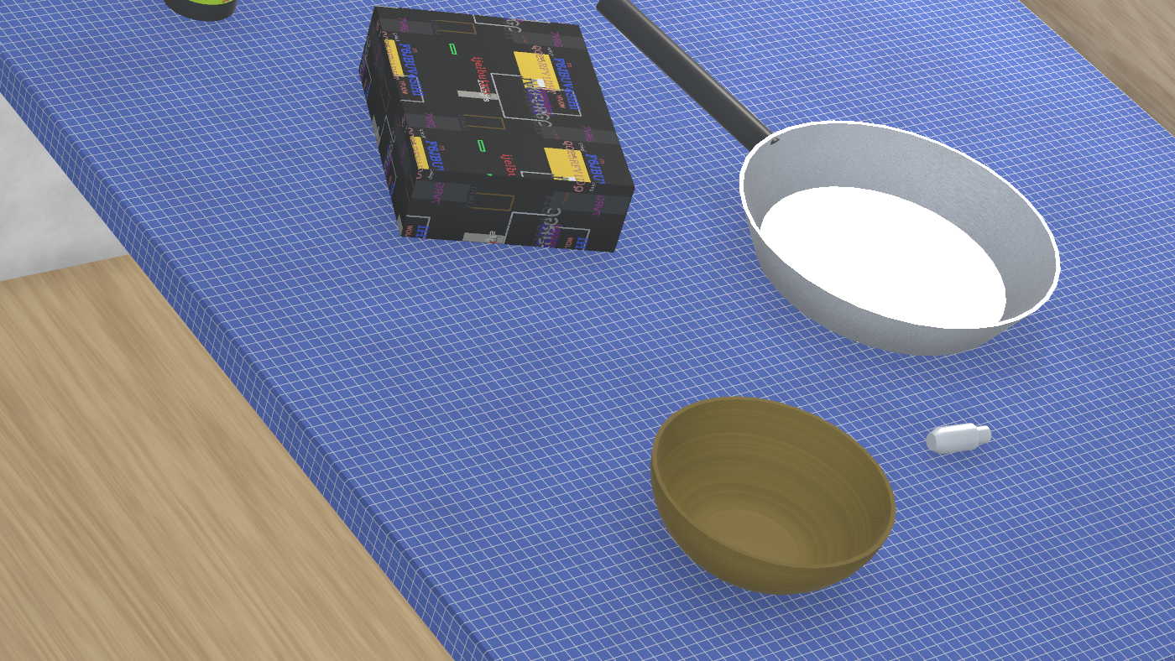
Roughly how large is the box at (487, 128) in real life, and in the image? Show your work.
True size ~ 17.8 cm
Opposite edges: (371, 119), (617, 138)
Size in the image = sqrt((617 - 371)**2 + (138 - 119)**2) = 247 px
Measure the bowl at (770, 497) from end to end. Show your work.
True size ~ 15.6 cm
Opposite edges: (652, 447), (880, 545)
Size in the image = sqrt((880 - 652)**2 + (545 - 447)**2) = 248 px
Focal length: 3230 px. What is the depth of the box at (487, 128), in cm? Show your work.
Distance from the camera = focal length * true size / size in the image = 3230 * 17.8 / 247 = 232.8 cm
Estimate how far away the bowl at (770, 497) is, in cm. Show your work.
Distance from the camera = focal length * true size / size in the image = 3230 * 15.6 / 248 = 203.2 cm
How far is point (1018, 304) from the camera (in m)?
2.315
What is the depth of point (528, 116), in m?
2.267
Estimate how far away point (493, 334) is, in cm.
216.1
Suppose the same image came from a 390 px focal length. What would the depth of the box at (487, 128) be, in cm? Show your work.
Distance from the camera = focal length * true size / size in the image = 390 * 17.8 / 247 = 28.1 cm
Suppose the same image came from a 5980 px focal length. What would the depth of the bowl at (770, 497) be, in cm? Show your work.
Distance from the camera = focal length * true size / size in the image = 5980 * 15.6 / 248 = 376.2 cm
